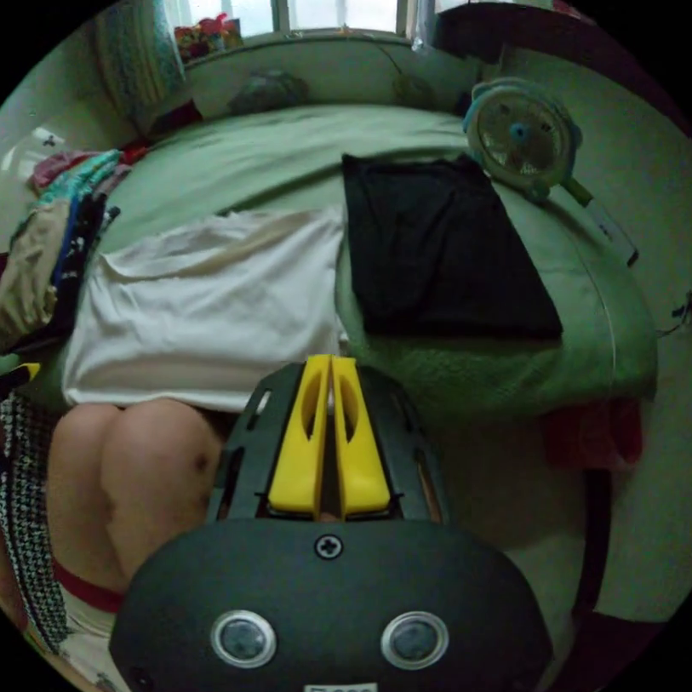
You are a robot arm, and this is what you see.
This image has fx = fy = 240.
### depth check: the surface at 529,228 beyond the surface at 520,514? True or false?
false

### Quick sanity check: the surface at 271,225 more than 60 cm out from the camera? True or false?
false

### Tell me how far into the scene the surface at 468,400 sits, measured from the camera. Give it in centimeters.
28.3 cm from the camera.

### What distance is the surface at 260,342 from the camera at (centimeters)?
Depth: 27.4 cm.

### Depth estimate for the surface at 286,331, please. Give it in centimeters.
Looks like 27.7 cm.

### what's the real distance the surface at 286,331 to the surface at 529,228
Give it in centimeters.
It's about 54.0 cm.

